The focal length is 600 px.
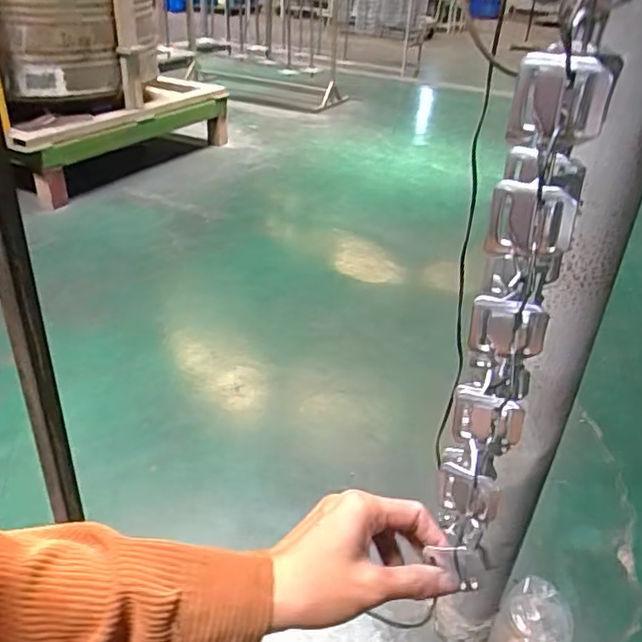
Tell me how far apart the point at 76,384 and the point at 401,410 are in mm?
1031

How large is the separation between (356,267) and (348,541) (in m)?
2.607

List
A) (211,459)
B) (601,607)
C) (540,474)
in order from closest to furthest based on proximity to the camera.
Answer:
1. (540,474)
2. (601,607)
3. (211,459)

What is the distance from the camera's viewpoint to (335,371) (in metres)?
2.161

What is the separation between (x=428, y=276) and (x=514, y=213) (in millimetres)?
2588

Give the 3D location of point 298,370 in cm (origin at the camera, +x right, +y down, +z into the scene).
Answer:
(-8.0, 17.7, 215.9)

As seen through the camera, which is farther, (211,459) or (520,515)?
(211,459)

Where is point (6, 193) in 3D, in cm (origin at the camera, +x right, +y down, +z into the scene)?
(-32.2, -13.1, 61.8)

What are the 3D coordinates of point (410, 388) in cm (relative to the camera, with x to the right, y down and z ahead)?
(29.7, 22.4, 200.3)

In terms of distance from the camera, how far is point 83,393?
73.40 inches

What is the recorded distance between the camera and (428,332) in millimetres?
2227

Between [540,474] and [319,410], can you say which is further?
[319,410]

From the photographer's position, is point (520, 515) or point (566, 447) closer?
point (520, 515)

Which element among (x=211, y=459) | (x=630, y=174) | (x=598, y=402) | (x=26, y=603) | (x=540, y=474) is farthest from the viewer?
(x=598, y=402)

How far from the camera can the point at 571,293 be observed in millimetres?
813

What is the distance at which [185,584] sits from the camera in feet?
1.017

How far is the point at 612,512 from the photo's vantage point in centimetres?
169.9

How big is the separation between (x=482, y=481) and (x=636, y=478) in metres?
1.769

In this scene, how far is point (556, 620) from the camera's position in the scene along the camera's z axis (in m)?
1.141

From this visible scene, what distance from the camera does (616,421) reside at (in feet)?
6.657

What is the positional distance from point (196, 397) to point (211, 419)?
111 millimetres

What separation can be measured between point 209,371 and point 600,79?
195.5 centimetres

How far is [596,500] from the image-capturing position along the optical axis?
1.731 m
